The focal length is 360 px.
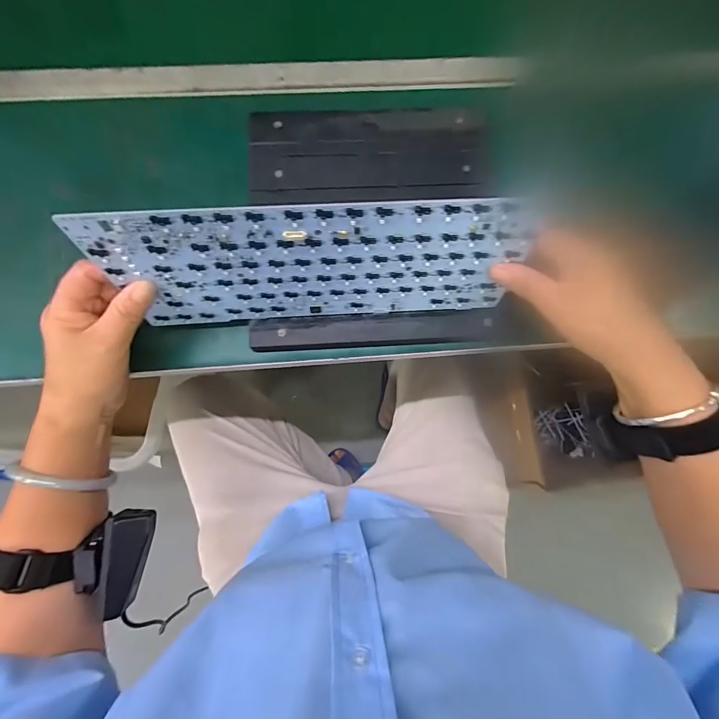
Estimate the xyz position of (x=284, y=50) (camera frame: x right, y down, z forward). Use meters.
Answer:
(-0.361, -1.491, 1.743)

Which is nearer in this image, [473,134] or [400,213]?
[400,213]

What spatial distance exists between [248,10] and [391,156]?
6.370ft

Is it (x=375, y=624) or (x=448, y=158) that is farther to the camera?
(x=448, y=158)

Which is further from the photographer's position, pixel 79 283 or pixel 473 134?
pixel 473 134

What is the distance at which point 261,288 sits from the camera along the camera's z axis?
0.949 ft

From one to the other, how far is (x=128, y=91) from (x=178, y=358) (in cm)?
30.6

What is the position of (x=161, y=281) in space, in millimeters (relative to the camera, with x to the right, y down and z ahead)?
(-149, -59, 271)

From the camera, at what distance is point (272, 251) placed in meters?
0.253

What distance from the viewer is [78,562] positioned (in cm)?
25.5

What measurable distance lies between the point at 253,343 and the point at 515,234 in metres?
0.229

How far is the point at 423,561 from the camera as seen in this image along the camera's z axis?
0.285 metres

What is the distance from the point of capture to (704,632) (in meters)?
0.223

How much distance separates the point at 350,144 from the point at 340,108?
0.044 metres

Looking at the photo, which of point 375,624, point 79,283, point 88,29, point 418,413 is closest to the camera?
point 375,624

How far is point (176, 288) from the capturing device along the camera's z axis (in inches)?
11.10

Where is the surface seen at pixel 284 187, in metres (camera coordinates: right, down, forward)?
(-0.075, -0.172, 0.360)

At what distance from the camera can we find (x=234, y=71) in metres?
0.405

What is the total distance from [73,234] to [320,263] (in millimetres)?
156

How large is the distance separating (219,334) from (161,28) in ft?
6.590

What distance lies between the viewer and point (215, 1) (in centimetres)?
158.5

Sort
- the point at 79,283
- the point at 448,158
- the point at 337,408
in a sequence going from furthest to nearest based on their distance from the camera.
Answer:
the point at 337,408 > the point at 448,158 > the point at 79,283

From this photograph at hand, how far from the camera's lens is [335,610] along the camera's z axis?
0.237 metres
